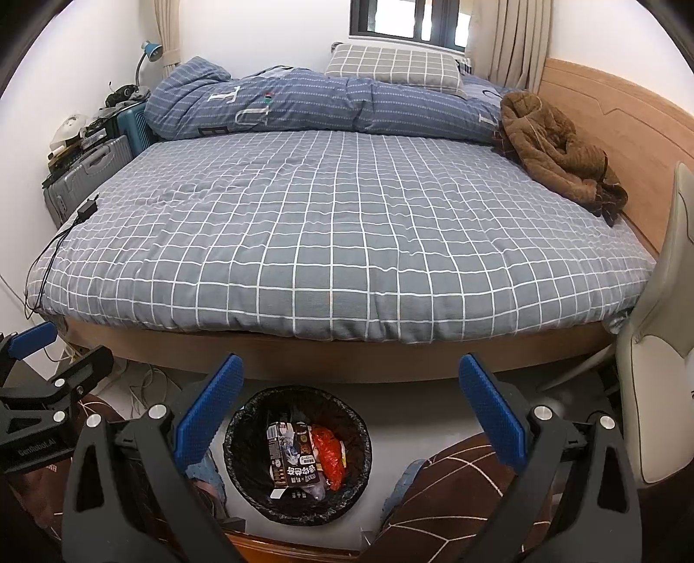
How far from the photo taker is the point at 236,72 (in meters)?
1.006

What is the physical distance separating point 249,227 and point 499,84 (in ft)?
5.083

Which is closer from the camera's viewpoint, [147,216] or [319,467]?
[147,216]

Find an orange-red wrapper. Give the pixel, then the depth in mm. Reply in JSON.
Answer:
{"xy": [330, 455], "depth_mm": 535}

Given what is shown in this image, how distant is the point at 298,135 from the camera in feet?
2.861

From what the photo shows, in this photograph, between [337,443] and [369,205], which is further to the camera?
[337,443]

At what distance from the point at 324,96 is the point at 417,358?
3.026 ft

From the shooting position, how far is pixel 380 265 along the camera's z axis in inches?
14.63

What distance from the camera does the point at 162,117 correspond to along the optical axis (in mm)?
812

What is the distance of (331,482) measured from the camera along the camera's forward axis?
48.9 centimetres

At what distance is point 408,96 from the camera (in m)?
0.825

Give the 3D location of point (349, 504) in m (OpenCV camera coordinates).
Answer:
(-0.006, 0.383, 0.343)

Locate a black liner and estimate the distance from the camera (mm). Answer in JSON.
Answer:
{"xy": [243, 472], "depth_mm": 393}

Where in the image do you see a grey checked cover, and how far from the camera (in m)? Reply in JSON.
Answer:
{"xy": [347, 243], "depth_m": 0.393}

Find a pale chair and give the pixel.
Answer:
(664, 347)

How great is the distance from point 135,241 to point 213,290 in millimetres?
259

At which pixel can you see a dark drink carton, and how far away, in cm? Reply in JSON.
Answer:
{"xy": [289, 455], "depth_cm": 47.1}

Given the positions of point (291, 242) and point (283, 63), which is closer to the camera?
point (291, 242)

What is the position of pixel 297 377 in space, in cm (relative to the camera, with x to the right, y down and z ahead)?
(-10.9, 18.7, 49.5)

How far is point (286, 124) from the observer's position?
2.916 ft

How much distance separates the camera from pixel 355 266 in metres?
0.365

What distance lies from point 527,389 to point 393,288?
75.9 cm
